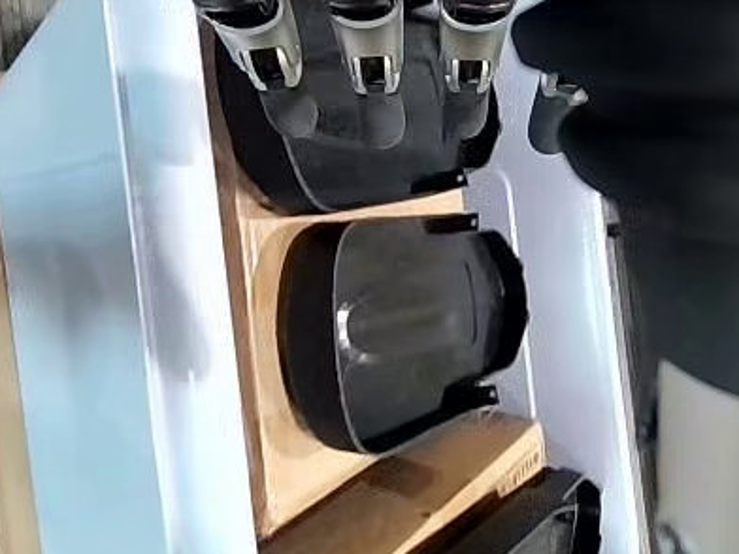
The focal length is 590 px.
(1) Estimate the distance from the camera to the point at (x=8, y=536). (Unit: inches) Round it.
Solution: 19 inches, roughly.
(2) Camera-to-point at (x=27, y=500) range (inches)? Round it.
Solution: That's 17 inches.
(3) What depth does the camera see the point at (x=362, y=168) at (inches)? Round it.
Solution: Maybe 14 inches.
